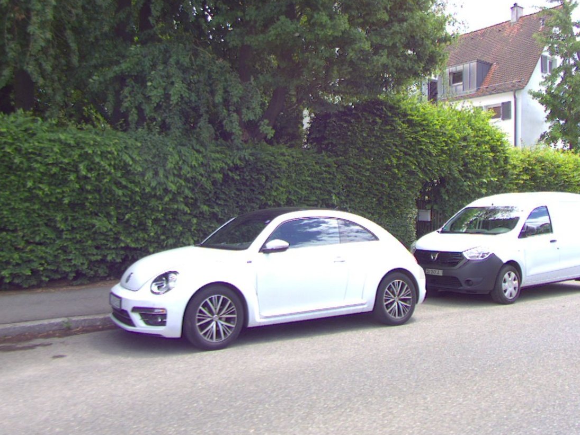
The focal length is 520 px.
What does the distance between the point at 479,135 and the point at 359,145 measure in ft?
13.5

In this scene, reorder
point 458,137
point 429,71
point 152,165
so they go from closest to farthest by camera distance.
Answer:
1. point 152,165
2. point 429,71
3. point 458,137

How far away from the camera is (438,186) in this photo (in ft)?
45.3

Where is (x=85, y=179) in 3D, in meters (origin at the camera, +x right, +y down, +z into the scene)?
(-3.30, -0.58, 8.18)

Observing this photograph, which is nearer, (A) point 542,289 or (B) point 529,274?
(B) point 529,274

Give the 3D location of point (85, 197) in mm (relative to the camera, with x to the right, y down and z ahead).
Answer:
(-3316, -305, 8238)

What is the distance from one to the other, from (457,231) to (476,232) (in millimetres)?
357

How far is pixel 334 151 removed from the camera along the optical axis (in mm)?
11603

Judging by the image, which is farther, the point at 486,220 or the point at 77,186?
the point at 486,220

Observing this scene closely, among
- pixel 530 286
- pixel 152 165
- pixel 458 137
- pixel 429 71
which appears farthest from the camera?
pixel 458 137

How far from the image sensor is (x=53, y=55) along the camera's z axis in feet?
28.6

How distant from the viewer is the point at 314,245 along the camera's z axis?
6304 mm

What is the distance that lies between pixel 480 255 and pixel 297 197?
148 inches

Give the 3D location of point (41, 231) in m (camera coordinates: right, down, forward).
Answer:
(-3.87, 0.21, 7.90)

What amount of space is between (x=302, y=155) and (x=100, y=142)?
418 cm

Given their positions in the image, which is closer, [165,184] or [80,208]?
[80,208]

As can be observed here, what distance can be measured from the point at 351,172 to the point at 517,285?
3903 mm

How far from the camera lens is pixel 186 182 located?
9.12m

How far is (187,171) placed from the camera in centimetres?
913

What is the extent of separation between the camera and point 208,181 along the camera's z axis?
948 cm

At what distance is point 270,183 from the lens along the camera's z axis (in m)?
10.3

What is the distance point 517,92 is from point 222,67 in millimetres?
21873

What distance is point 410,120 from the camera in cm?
1240
